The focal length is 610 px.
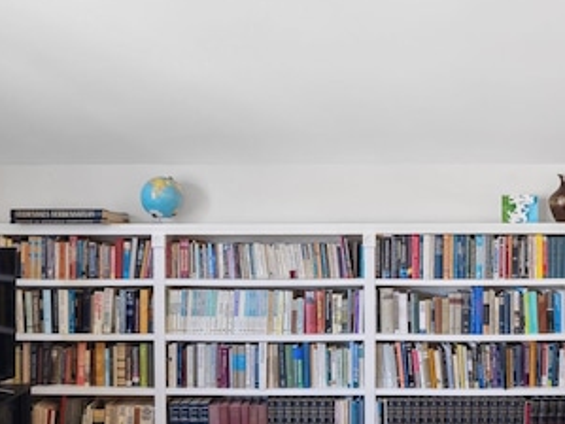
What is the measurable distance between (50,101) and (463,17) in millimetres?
1960

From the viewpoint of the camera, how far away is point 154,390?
10.7 ft

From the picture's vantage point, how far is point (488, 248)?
305 cm

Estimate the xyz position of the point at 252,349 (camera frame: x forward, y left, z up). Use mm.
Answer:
(3195, 147, -715)

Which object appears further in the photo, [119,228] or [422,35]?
[119,228]

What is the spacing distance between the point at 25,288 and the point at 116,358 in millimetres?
603

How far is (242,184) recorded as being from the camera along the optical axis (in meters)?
3.50

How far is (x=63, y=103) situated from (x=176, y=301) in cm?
111

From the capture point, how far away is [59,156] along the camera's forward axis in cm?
357

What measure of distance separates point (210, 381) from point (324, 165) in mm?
1310

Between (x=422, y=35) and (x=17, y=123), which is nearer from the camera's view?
(x=422, y=35)

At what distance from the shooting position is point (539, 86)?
8.83ft

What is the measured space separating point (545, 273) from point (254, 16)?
188 centimetres

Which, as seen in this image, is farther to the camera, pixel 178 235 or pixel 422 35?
pixel 178 235

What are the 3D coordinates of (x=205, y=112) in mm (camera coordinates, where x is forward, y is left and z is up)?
(3085, 363, 479)

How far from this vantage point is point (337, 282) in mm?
3131

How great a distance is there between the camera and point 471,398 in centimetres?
299

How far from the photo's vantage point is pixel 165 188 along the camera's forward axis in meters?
3.32

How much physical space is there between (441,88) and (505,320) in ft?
4.03

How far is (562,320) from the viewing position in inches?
118

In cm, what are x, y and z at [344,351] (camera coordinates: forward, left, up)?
(315, -33, -73)
